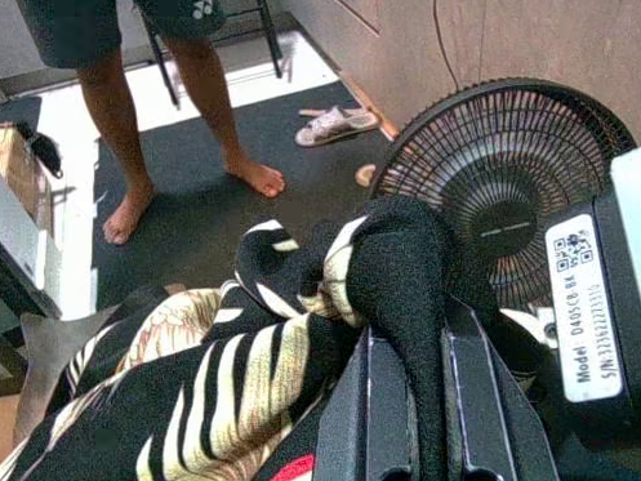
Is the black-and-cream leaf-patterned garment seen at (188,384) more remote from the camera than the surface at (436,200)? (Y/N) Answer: N
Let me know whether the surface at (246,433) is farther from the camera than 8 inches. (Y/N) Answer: N
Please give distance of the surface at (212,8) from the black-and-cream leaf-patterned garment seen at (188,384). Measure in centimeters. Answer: Close to 107.4 centimeters.
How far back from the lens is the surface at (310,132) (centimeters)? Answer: I'd estimate 136.5 centimeters.
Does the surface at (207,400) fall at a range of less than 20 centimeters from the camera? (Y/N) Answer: Y
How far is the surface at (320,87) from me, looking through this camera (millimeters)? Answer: 1552 millimeters from the camera.
